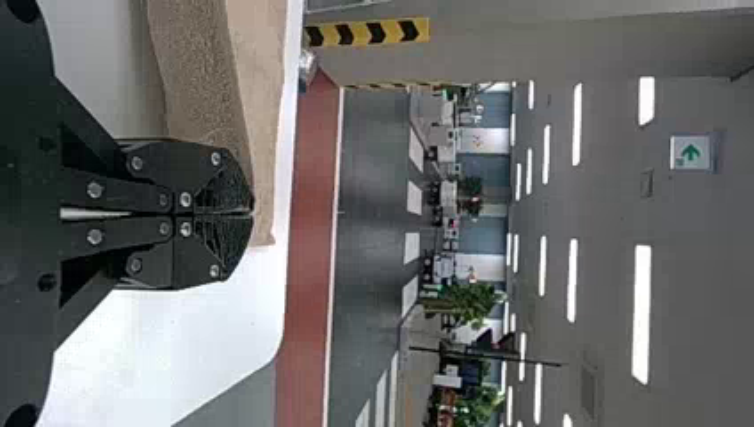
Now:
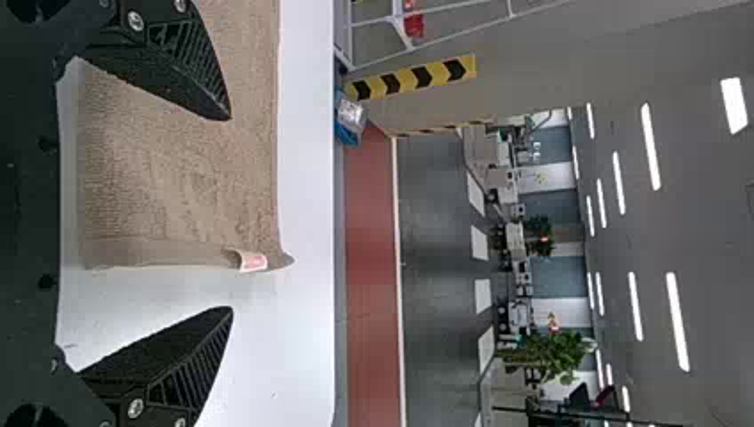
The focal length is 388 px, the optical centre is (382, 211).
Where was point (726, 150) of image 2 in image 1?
[634, 139]
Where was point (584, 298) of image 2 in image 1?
[502, 255]
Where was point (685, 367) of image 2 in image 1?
[571, 319]
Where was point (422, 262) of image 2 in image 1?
[358, 212]
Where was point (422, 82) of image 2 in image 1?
[375, 38]
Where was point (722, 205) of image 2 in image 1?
[623, 185]
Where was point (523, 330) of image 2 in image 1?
[445, 280]
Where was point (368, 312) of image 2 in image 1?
[303, 256]
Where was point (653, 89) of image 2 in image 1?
[583, 77]
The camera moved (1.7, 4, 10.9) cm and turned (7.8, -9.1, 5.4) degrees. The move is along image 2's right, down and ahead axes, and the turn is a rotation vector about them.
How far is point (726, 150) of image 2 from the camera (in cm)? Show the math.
Same point in image 1: (634, 139)
Lens distortion: small
Corrected for the turn = (634, 139) rotated by (-7.8, 9.1, -5.4) degrees = (719, 158)
Parallax in y = 158 - 150 = 8 px, too small to triangulate
Estimated depth ≈ 350.1 cm
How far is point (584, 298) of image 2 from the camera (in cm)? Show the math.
Same point in image 1: (502, 255)
Lens distortion: small
Corrected for the turn = (502, 255) rotated by (-7.8, 9.1, -5.4) degrees = (584, 299)
Parallax in y = 299 - 298 = 1 px, too small to triangulate
Estimated depth ≈ 1205.8 cm
